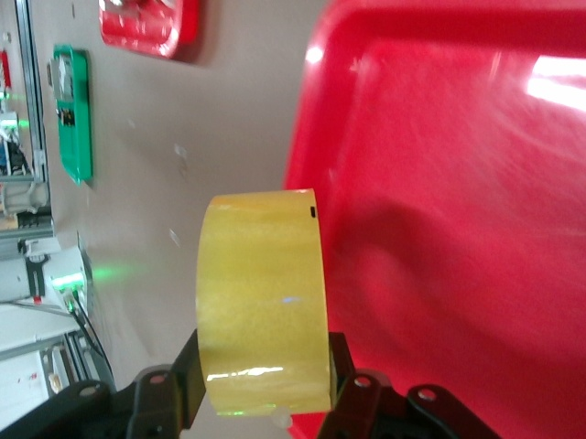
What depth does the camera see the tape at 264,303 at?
Roughly 12.4 cm
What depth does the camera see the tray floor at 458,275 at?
Roughly 20.4 cm
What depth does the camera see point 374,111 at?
Roughly 23.3 cm
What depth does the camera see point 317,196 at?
Roughly 26.9 cm
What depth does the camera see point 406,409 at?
Roughly 10.7 cm
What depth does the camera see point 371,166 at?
Roughly 24.1 cm
